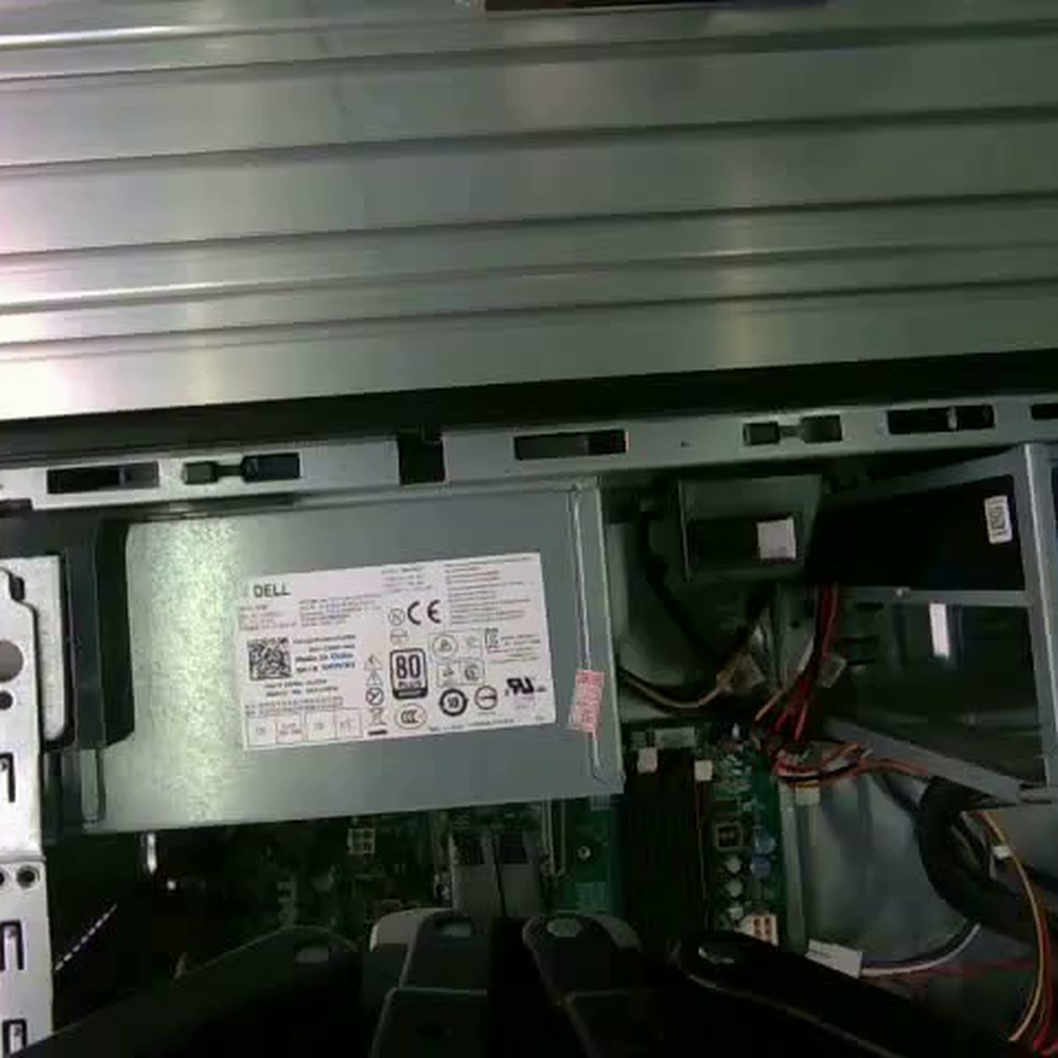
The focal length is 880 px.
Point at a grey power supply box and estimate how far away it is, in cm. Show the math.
Position in the image: (386, 651)
Opposite edges: (134, 674), (608, 636)
Size in pixels = √((608 - 134)² + (674 - 636)²) = 476 px
True size ≈ 11.8 cm
Depth = focal length · true size / size in pixels = 880 · 11.8 / 476 = 21.8 cm
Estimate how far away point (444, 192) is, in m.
0.38
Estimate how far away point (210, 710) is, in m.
0.21
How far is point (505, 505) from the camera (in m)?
0.22
